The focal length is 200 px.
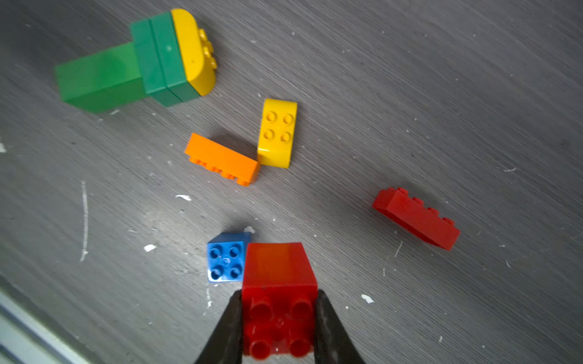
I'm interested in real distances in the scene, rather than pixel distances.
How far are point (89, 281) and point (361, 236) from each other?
282 millimetres

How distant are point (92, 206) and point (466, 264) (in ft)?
1.258

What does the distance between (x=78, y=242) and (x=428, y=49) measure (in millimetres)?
406

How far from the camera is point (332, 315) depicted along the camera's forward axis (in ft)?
0.242

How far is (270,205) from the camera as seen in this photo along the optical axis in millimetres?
208

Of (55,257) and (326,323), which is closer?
(326,323)

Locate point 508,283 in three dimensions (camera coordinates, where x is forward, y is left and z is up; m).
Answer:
(0.201, -0.225, -0.092)

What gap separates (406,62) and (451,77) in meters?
0.048

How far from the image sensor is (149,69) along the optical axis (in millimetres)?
179

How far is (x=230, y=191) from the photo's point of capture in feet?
0.685

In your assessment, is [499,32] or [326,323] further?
[499,32]

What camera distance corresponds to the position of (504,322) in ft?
0.656

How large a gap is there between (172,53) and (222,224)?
153 millimetres

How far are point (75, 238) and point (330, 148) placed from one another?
277 millimetres

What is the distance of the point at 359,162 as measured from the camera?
20.7cm

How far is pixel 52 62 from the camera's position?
0.218 m

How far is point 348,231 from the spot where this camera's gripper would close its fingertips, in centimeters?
12.9

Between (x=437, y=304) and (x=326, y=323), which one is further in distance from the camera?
(x=437, y=304)

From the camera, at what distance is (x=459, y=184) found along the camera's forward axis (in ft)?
0.671

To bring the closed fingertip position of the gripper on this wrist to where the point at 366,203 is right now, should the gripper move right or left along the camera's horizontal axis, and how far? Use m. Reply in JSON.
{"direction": "right", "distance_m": 0.085}

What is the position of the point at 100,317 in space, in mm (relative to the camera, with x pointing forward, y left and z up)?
(209, 185, -128)

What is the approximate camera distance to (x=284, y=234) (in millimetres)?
207

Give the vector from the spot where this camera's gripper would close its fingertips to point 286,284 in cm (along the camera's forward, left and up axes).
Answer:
(-1.5, -0.1, 1.4)

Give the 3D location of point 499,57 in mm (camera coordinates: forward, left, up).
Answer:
(207, -223, 119)

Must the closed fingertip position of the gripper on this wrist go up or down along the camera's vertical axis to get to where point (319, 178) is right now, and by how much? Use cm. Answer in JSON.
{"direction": "up", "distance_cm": 5.6}
